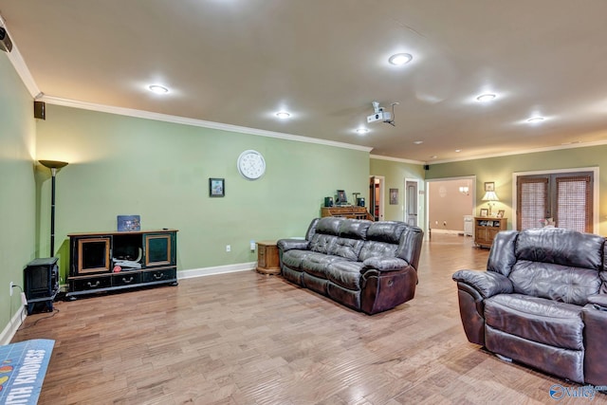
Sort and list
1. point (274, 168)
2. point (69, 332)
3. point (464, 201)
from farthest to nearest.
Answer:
point (464, 201) → point (274, 168) → point (69, 332)

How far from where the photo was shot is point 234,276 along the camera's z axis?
5125 millimetres

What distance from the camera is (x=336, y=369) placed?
2.28m

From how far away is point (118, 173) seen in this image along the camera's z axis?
4453 mm

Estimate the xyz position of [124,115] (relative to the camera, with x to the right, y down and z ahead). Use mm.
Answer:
(-2698, -1317, 4496)

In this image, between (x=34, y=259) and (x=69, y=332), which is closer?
(x=69, y=332)

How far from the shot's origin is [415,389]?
2.04m

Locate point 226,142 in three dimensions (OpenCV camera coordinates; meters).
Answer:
(-1.40, -1.09, 5.41)

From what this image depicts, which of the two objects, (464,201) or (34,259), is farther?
(464,201)

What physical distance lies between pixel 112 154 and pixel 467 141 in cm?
699

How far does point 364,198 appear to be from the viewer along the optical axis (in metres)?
7.40

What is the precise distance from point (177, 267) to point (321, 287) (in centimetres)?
249

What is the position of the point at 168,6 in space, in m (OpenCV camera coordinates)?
(-0.97, -1.41, 2.13)

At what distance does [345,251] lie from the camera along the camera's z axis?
4.48 metres

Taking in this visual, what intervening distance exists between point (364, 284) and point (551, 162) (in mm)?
7057

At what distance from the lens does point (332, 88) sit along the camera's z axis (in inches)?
144

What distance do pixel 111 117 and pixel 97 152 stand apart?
0.56 m

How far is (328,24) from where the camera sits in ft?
7.70

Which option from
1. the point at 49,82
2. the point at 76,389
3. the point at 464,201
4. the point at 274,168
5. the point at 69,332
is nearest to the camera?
the point at 76,389

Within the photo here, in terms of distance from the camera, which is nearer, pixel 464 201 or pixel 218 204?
pixel 218 204

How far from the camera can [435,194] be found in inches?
503

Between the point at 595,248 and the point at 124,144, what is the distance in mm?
5665

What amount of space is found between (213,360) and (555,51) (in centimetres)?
405
